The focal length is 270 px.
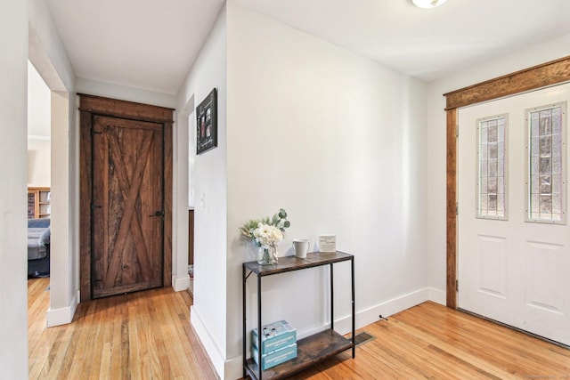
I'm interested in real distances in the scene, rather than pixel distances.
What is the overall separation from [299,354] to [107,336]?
1.68 meters

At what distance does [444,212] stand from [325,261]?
72.0 inches

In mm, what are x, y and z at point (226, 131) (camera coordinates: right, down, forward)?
(-390, -393, 1772)

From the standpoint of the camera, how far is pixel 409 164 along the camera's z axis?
2.91m

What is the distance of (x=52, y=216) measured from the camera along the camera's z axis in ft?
8.25

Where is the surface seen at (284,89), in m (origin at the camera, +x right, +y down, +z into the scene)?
(0.00, -0.76, 2.01)

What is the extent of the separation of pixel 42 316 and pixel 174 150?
7.19 ft

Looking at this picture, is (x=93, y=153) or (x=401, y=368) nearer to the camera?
(x=401, y=368)

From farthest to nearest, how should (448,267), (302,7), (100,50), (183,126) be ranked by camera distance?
(183,126)
(448,267)
(100,50)
(302,7)

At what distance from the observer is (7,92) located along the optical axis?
3.89 feet

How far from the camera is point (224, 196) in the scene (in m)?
1.79

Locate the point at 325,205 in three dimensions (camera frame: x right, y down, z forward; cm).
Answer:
(34, 13, 223)

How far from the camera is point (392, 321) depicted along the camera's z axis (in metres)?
2.56

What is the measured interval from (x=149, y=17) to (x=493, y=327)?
153 inches

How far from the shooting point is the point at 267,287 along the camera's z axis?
6.27ft

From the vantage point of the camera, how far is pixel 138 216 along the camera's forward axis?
333 cm

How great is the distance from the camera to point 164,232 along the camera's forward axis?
3.46 m

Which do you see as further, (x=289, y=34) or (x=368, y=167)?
(x=368, y=167)

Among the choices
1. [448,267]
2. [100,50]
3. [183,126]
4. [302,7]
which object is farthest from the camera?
[183,126]

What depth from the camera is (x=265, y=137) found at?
6.30 ft

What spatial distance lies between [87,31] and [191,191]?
2.76 m

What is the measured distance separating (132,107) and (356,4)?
2745mm

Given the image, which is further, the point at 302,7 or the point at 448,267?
the point at 448,267
